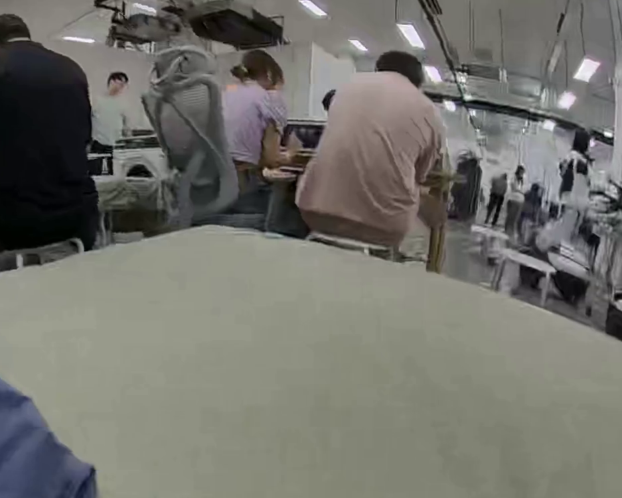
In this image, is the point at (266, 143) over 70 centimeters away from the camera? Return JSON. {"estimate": true}
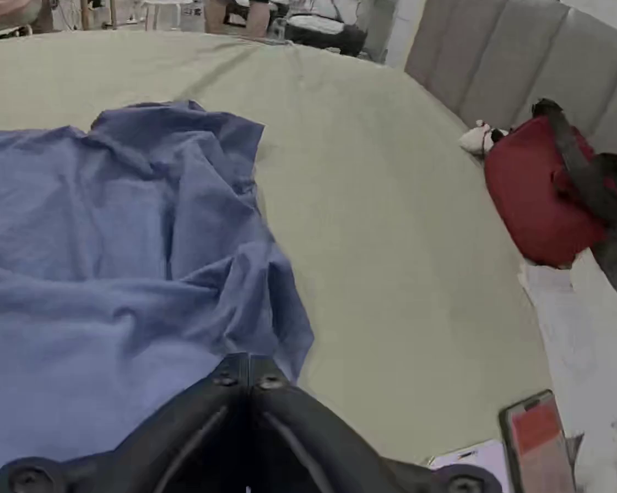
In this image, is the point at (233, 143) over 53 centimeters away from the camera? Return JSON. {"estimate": false}
